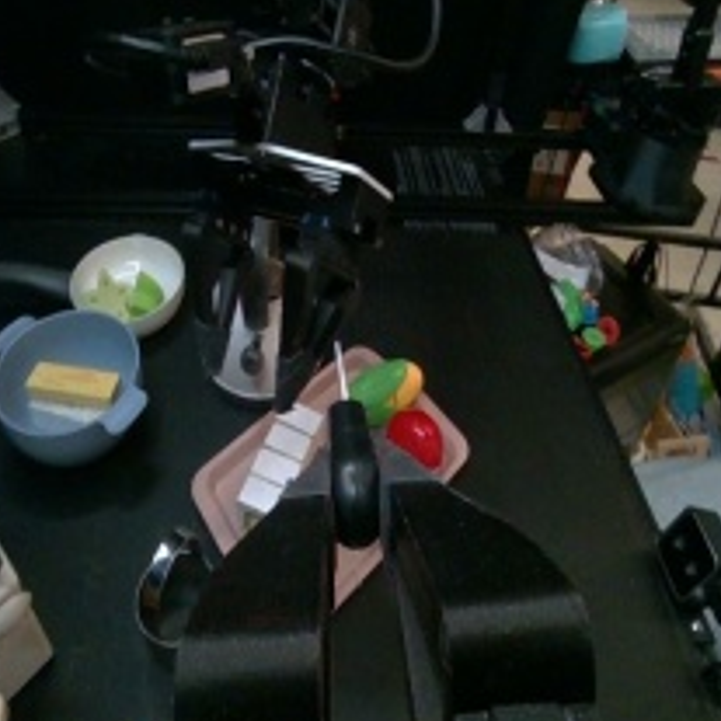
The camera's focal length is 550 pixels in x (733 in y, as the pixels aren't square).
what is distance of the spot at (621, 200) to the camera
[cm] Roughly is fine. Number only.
66
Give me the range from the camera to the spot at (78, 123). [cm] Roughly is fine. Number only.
70
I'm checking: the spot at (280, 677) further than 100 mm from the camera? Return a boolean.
false
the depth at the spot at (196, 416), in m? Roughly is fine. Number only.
0.47
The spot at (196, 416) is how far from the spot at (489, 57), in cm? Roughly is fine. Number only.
50
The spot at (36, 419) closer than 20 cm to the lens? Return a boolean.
false
